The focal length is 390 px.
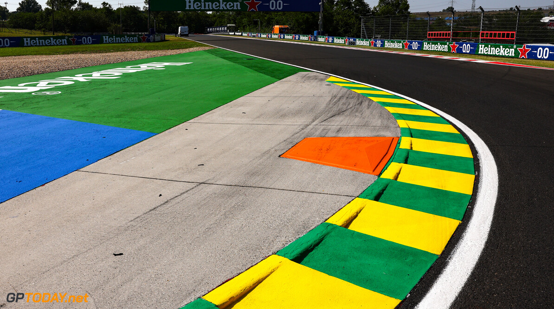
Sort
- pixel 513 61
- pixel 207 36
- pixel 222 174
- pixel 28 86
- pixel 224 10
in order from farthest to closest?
pixel 207 36 → pixel 224 10 → pixel 513 61 → pixel 28 86 → pixel 222 174

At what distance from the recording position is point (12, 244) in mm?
3385

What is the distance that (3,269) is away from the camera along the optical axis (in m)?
3.01

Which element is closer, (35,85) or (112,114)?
(112,114)

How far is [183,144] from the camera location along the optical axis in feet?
20.4

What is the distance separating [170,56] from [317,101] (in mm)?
15452

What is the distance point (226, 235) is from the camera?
3.48 meters

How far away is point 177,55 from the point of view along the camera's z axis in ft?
76.6

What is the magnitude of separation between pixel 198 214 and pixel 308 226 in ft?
3.62

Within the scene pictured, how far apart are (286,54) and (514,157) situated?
63.8 ft

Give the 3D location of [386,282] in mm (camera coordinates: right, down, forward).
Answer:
(788, 917, 2801)

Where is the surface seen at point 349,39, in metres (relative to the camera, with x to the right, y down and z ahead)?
(6.90, -10.96, 37.09)

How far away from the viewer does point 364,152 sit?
5574 mm

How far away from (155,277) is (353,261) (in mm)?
1506

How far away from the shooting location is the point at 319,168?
5098 millimetres

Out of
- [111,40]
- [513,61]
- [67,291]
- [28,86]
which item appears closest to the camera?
[67,291]

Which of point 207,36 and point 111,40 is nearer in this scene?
point 111,40

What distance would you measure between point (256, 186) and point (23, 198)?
2.58 meters

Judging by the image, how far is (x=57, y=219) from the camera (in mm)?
3824

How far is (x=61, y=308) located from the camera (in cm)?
258

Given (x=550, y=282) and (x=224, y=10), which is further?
(x=224, y=10)

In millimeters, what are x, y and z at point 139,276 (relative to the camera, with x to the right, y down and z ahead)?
(-1020, 906, 2902)

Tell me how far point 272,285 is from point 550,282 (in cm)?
197
